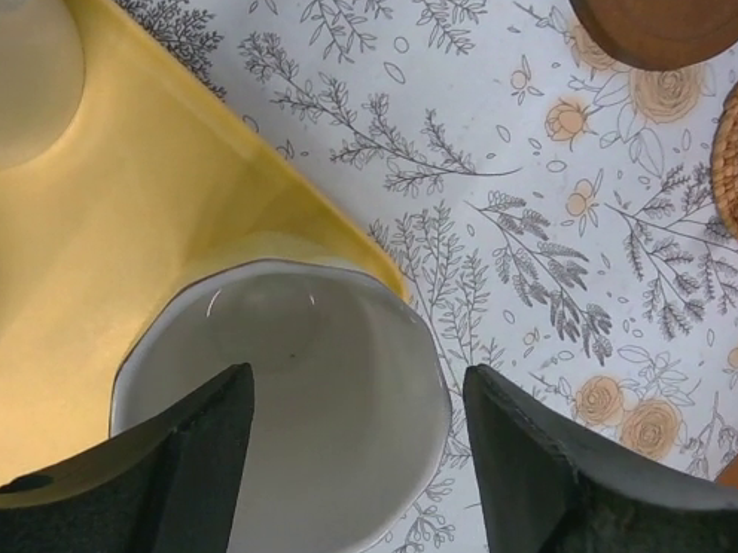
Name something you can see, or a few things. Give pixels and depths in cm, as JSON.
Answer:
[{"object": "white cup", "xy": [289, 418], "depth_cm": 20.7}]

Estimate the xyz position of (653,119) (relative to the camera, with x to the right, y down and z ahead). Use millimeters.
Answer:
(135, -74, 279)

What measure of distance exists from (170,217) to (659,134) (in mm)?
227

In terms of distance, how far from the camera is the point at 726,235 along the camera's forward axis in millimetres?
302

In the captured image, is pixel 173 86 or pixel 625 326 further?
pixel 625 326

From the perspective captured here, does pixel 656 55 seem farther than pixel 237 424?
Yes

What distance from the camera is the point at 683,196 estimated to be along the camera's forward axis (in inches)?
11.46

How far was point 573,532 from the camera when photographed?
0.077 m

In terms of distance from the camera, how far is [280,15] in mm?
230

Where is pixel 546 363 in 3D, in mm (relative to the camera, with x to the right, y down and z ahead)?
(89, 44, 290)

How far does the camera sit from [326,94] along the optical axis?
240 mm

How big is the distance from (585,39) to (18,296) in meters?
0.260

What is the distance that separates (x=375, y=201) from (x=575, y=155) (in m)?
0.097

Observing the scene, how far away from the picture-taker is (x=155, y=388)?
0.145m

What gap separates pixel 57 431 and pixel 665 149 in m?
0.303

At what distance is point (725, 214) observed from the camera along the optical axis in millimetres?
295

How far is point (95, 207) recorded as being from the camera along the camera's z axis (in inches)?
8.77
